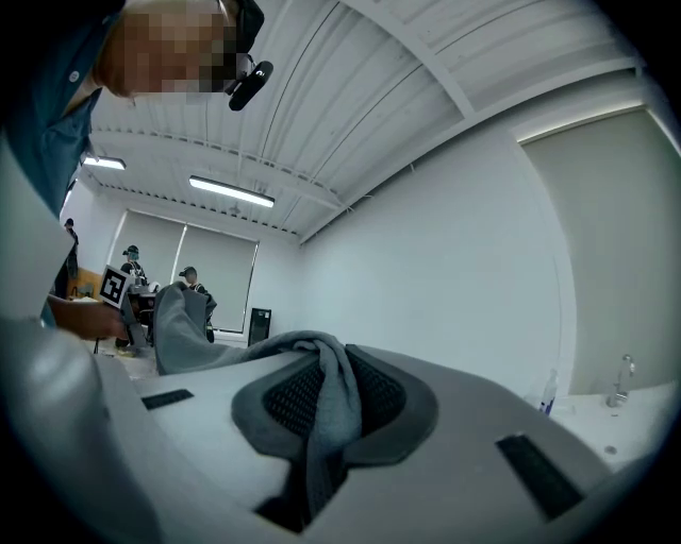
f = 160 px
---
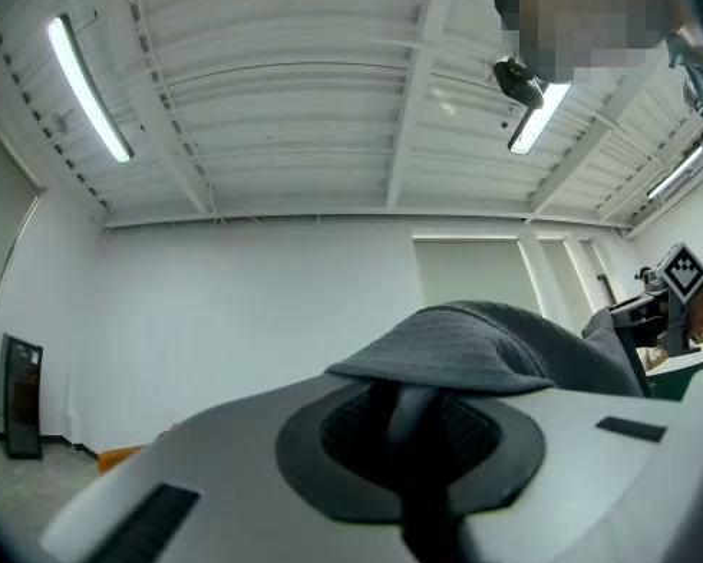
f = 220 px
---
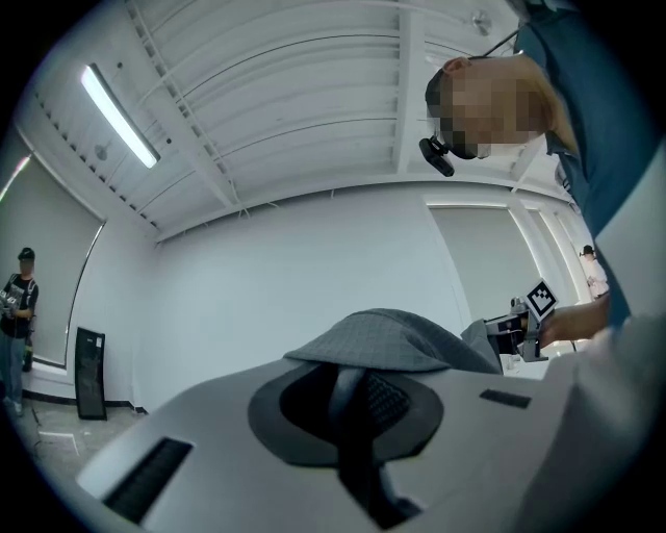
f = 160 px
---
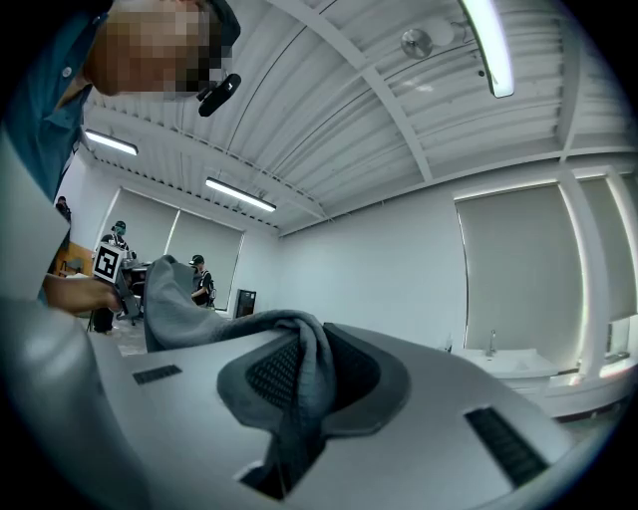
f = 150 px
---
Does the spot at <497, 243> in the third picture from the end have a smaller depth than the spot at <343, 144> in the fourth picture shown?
no
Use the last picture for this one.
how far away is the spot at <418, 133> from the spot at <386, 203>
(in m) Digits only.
1.10
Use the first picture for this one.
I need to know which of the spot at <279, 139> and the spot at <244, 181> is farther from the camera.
spot at <244, 181>
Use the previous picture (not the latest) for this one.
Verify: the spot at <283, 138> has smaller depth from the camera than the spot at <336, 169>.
yes
